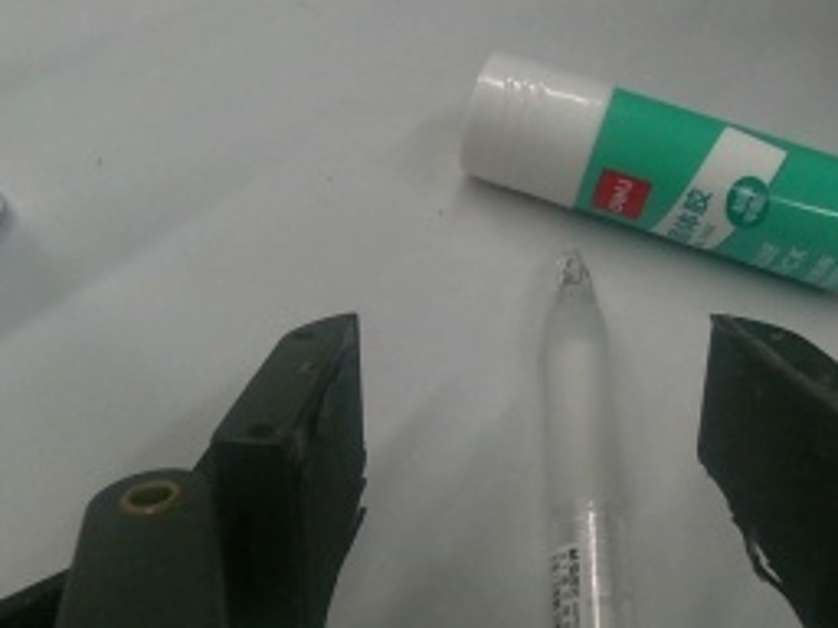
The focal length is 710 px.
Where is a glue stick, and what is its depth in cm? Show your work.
Location: (698, 181)
Edge pixels: (696, 246), (734, 124)
Span in the image = sqrt((734 - 696)^2 + (246 - 124)^2) = 128 px
Actual span: about 2.4 cm
Distance from the camera = focal length * actual span / span in the image = 710 * 2.4 / 128 = 13.3 cm
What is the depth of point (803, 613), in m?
0.08
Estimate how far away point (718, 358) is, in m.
0.10
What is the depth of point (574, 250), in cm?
15.1
